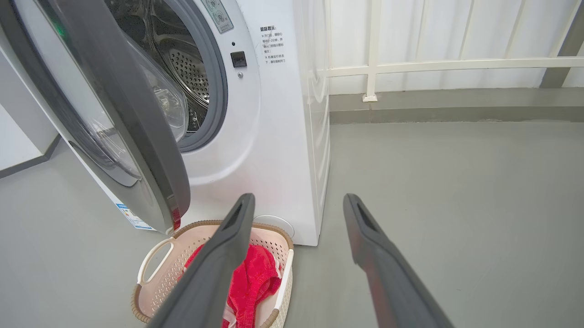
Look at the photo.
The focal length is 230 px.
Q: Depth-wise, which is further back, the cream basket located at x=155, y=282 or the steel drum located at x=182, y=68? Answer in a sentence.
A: That's the steel drum.
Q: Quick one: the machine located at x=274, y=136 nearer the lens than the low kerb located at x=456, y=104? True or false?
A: True
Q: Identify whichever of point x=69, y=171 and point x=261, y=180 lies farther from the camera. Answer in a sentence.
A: Point x=69, y=171 is further away.
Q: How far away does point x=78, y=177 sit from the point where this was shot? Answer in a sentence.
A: It's 105.4cm away.
